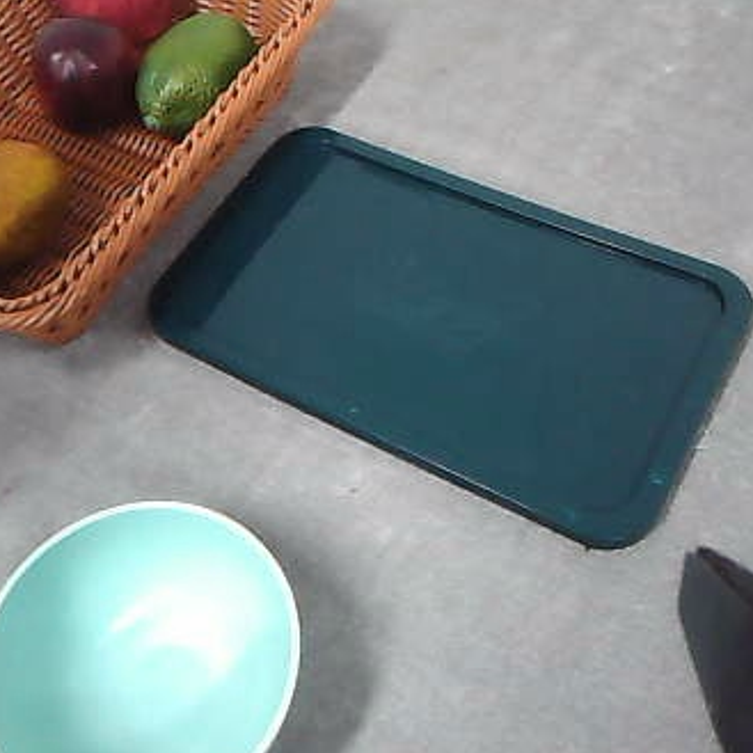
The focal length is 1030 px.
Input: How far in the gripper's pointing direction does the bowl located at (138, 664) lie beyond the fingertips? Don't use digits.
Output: Twenty-five centimetres.
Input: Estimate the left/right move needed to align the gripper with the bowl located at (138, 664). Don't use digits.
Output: Seven centimetres left.
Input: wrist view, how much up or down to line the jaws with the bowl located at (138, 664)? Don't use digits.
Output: Twenty-one centimetres down.
